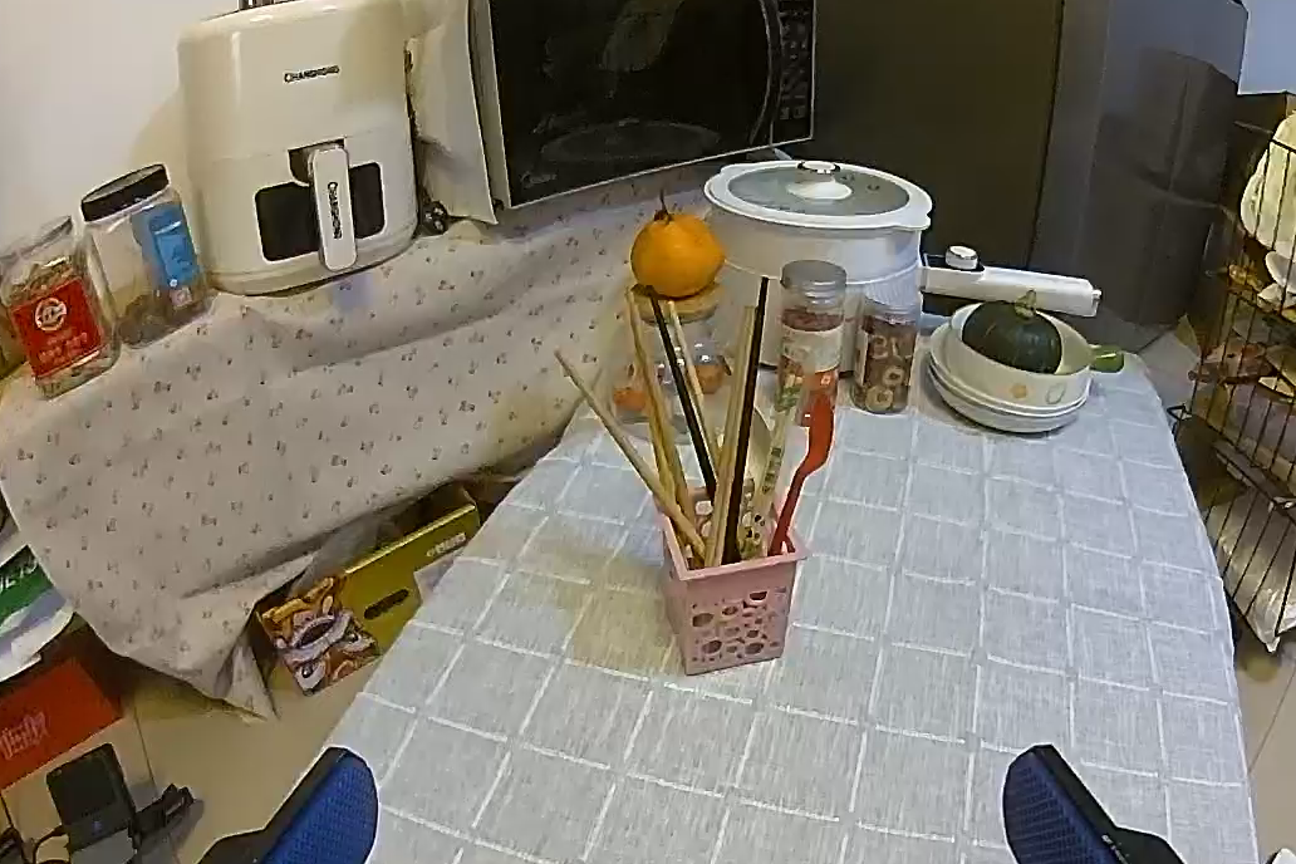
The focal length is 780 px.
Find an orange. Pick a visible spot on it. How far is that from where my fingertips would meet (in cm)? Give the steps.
Where the fingertips would meet: pixel (692, 745), depth ≈ 13.1 cm
Orange: pixel (677, 254), depth ≈ 61.3 cm
Ahead = object depth - fingertip depth = 61.3 - 13.1 = 48.2 cm
Right of the fingertips ≈ -1.3 cm
Down from the fingertips ≈ -27.5 cm
Straight-line distance = √(ahead² + right² + down²) = √(48.2² + (-1.3)² + (-27.5)²) = 55.5 cm
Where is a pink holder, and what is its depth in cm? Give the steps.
Position in the image: (736, 597)
Edge pixels: (663, 597), (788, 619)
Span in the image = √((788 - 663)² + (619 - 597)²) = 127 px
True span ≈ 8.2 cm
Depth = focal length × true span / span in the image = 780 × 8.2 / 127 = 50.4 cm
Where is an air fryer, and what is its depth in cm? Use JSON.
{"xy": [300, 145], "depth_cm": 57.2}
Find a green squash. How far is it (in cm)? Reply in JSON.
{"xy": [1012, 335], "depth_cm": 66.3}
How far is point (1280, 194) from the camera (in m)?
0.58
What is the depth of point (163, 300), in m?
0.58
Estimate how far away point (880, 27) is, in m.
0.89
